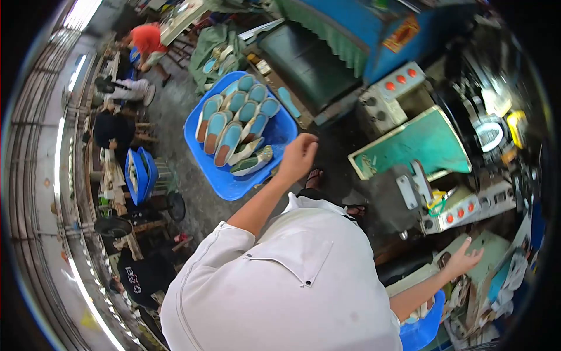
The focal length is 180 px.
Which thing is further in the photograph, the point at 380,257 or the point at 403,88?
the point at 380,257

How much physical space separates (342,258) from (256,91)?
762 millimetres

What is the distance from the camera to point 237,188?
969mm

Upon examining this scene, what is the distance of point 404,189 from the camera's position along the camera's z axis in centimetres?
37.5

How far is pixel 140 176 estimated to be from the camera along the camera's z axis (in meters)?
1.514

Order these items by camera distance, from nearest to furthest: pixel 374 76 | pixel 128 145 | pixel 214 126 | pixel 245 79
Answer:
pixel 374 76
pixel 245 79
pixel 214 126
pixel 128 145

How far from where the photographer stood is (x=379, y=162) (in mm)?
695

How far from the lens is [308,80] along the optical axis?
770mm

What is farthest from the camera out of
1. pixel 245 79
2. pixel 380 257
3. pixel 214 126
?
pixel 380 257

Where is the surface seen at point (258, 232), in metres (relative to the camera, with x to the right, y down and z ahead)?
(-0.052, 0.140, 0.444)

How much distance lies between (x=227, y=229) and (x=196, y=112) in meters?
0.803

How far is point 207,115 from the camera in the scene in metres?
0.841

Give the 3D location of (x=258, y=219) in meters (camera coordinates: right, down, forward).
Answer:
(-0.051, 0.104, 0.437)

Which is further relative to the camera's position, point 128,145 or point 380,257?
point 128,145

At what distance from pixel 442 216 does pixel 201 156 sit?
1.214 m

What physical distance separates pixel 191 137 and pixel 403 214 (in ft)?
3.406

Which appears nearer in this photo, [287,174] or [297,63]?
[287,174]

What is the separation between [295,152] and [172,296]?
412 mm

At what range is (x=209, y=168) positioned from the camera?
3.028 ft

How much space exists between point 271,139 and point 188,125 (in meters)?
0.508

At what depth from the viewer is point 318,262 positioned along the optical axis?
25.4 cm

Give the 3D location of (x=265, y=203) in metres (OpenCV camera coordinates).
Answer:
(-0.033, 0.062, 0.437)

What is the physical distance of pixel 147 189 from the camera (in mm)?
1594
